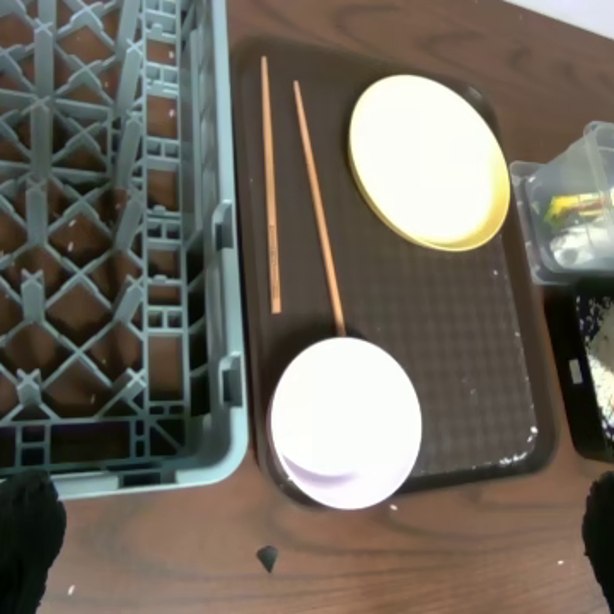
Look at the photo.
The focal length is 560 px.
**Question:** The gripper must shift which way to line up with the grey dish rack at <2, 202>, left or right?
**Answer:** left

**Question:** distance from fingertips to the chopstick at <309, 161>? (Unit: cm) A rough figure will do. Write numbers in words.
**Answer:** forty-three centimetres

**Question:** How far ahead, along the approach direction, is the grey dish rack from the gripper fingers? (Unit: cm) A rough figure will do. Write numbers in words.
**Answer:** twenty-nine centimetres

